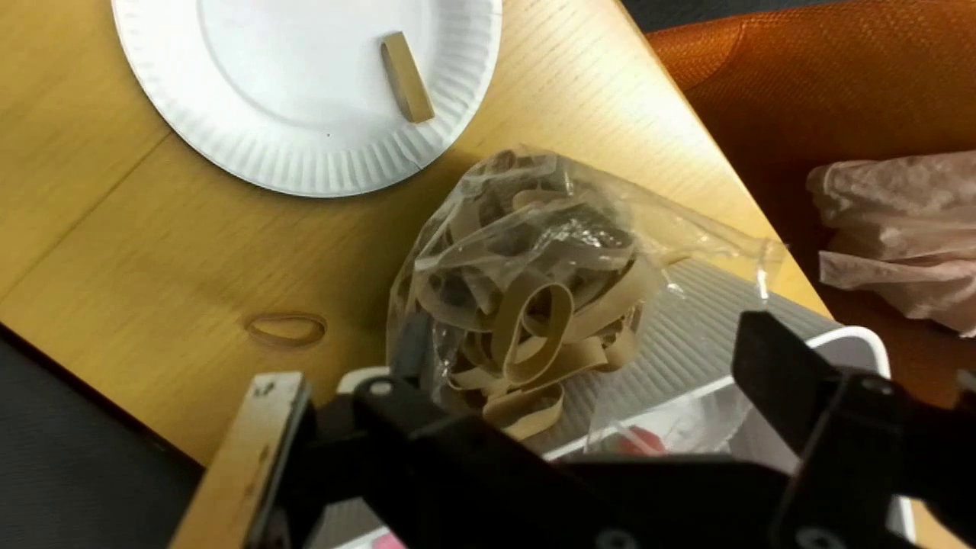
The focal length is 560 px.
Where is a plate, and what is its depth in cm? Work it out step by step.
Pixel: (259, 71)
Edges: (149, 98), (483, 98)
Span in pixels = 483 - 149 = 334 px
True span ≈ 20.1 cm
Distance = focal length · true span / span in pixels = 560 · 20.1 / 334 = 33.7 cm
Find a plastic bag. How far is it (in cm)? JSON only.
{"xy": [550, 245], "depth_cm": 23.6}
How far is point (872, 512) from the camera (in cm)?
8.0
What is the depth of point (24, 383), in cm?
38.5
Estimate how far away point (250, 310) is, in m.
0.399
